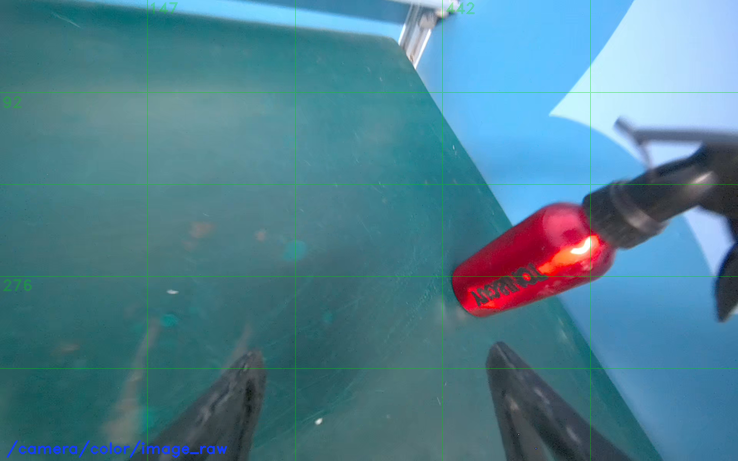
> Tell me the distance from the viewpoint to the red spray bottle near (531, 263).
160 millimeters.
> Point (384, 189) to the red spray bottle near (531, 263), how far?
141 millimeters.
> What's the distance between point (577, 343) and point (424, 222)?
171 millimeters.
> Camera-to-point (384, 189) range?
261 millimeters.
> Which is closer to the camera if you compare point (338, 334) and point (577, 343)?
Point (338, 334).
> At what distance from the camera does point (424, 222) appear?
254 millimeters.
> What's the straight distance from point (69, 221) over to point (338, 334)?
188 millimeters.
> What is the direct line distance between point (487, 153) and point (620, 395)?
243 millimeters.
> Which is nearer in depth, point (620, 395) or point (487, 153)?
Point (620, 395).
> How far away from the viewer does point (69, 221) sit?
167 millimeters.
